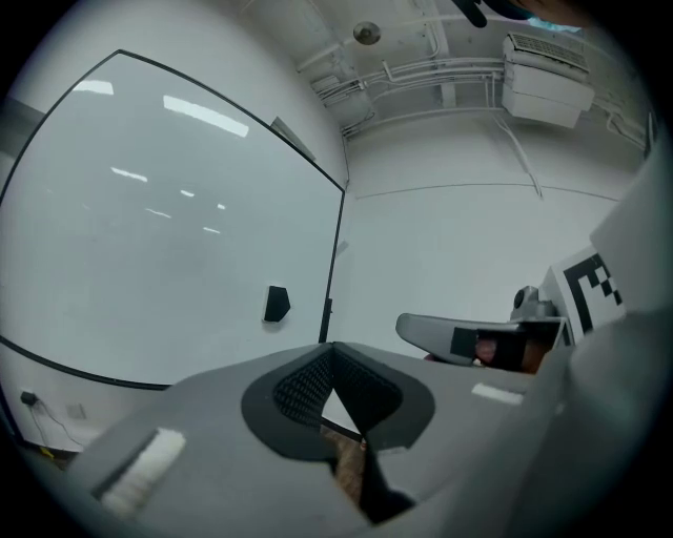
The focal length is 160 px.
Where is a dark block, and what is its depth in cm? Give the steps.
Pixel: (276, 304)
Opposite edges: (274, 321), (280, 287)
Size in pixels = √((280 - 274)² + (321 - 287)²) = 35 px
Physical size ≈ 10.9 cm
Depth = focal length · physical size / size in pixels = 160 · 10.9 / 35 = 49.8 cm
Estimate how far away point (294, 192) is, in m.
0.566
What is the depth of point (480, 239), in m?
0.903
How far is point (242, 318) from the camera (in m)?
0.410
